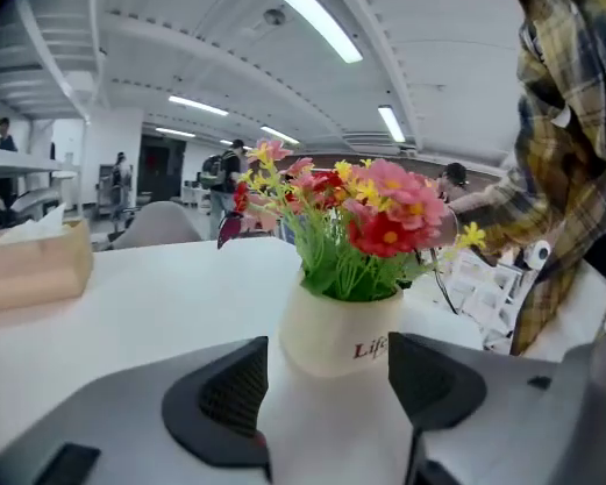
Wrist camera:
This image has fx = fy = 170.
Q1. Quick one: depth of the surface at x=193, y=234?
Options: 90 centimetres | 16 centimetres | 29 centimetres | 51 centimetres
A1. 90 centimetres

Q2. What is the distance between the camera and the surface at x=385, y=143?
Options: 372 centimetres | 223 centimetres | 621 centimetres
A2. 372 centimetres

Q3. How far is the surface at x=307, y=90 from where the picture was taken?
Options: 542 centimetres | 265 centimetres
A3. 265 centimetres

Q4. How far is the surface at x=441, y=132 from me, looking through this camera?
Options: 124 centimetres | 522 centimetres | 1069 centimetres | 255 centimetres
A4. 255 centimetres

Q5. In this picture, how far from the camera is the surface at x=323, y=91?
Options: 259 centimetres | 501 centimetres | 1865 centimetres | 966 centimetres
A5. 259 centimetres

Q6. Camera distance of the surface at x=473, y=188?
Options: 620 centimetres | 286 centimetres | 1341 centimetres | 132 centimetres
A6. 286 centimetres

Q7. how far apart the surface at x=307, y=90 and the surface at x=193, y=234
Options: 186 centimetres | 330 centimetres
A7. 330 centimetres

